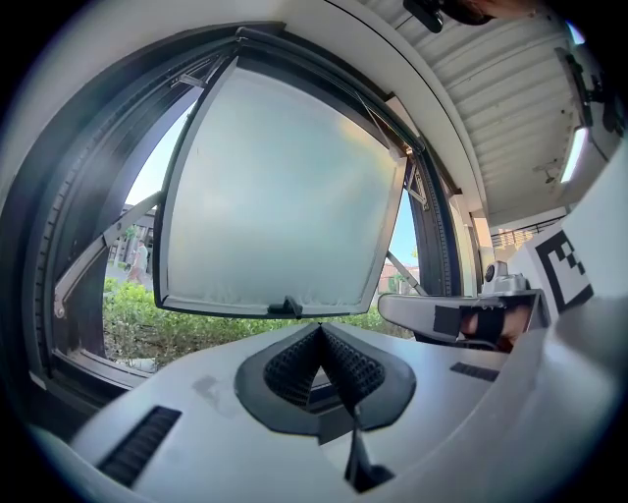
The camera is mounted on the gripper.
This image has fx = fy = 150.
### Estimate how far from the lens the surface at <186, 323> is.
The surface at <186, 323> lies at roughly 732 millimeters from the camera.

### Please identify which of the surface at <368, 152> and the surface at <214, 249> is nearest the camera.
The nearer to the camera, of the surface at <368, 152> and the surface at <214, 249>, is the surface at <214, 249>.

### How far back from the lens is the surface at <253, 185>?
The depth of the surface at <253, 185> is 384 millimeters.

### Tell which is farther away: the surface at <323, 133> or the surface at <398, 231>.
Of the surface at <323, 133> and the surface at <398, 231>, the one farther from the camera is the surface at <398, 231>.

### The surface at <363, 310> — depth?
In camera coordinates, the surface at <363, 310> has a depth of 633 millimeters.

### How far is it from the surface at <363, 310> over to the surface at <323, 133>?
Taking depth into account, the surface at <363, 310> and the surface at <323, 133> are 738 millimeters apart.

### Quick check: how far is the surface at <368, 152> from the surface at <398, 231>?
The Euclidean distance from the surface at <368, 152> to the surface at <398, 231> measures 359 millimeters.

